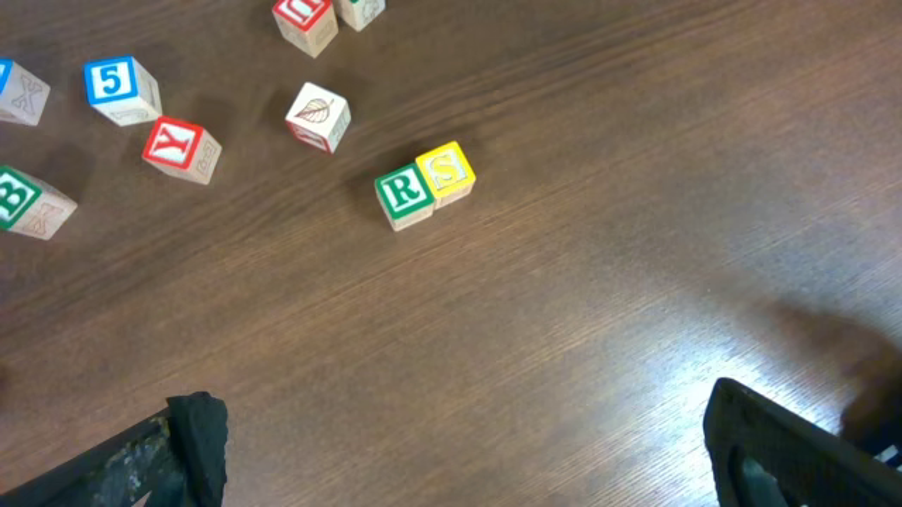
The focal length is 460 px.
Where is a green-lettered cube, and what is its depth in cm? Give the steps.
Position in the image: (402, 189)
Edge pixels: (382, 207), (427, 187)
Size in the image = √((427 - 382)² + (207 - 187)²) = 49 px
True size ≈ 3.2 cm
Depth = focal length × true size / size in the image = 460 × 3.2 / 49 = 30.0 cm
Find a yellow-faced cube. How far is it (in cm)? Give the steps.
Position in the image: (443, 164)
Edge pixels: (428, 182), (468, 165)
Size in the image = √((468 - 428)² + (182 - 165)²) = 43 px
True size ≈ 2.9 cm
Depth = focal length × true size / size in the image = 460 × 2.9 / 43 = 31.0 cm
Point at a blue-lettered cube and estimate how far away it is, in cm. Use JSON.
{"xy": [120, 85], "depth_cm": 29.0}
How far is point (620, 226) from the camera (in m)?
0.334
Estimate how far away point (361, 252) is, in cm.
31.5
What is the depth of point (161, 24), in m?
0.332
